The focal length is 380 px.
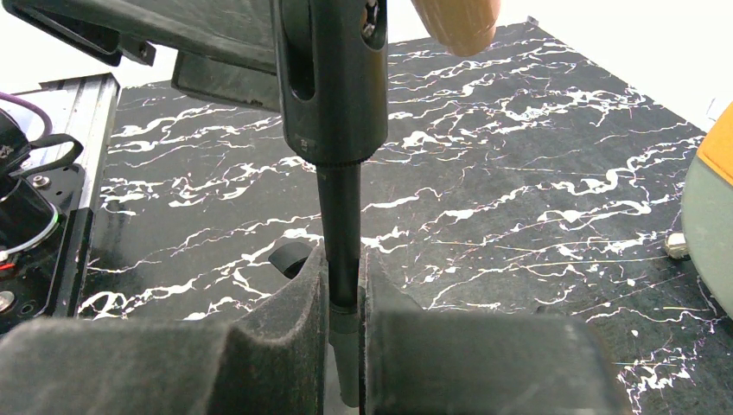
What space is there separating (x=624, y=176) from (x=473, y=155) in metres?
0.16

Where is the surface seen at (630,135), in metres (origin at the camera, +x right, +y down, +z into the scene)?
(0.325, -0.094, 0.458)

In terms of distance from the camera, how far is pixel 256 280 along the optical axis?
32.0 cm

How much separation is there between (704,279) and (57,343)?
0.39m

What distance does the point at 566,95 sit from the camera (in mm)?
520

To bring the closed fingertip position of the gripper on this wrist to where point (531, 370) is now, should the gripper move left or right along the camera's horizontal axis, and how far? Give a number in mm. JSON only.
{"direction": "right", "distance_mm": 22}

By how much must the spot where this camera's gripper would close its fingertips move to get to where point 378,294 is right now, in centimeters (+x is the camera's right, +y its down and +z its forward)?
(1.1, 0.3, -5.5)

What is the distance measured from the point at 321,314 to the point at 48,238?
0.37 meters

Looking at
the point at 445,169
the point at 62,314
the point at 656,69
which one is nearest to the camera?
the point at 62,314

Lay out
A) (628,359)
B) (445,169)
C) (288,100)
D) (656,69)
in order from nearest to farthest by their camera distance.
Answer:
(288,100), (628,359), (445,169), (656,69)

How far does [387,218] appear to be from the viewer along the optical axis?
36.7 centimetres

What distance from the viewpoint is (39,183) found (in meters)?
0.39

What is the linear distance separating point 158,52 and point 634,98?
67.9 centimetres

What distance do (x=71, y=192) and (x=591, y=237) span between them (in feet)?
1.72

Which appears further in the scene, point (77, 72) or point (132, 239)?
point (77, 72)

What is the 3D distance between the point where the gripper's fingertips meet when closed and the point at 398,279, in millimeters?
179

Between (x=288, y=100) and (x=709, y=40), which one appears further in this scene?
(x=709, y=40)

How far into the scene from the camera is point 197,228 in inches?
14.14

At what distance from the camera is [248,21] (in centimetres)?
9.6

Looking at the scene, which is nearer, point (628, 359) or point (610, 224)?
point (628, 359)

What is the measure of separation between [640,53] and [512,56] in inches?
6.91

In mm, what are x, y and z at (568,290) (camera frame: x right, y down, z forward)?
(169, 66, 313)

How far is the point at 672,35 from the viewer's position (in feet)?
1.63

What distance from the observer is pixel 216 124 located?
18.68 inches

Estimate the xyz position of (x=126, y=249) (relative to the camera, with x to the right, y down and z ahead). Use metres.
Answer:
(-0.223, 0.035, 0.344)

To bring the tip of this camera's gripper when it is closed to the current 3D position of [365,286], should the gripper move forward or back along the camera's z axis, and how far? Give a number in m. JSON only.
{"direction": "back", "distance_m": 0.048}

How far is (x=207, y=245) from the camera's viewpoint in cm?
34.5
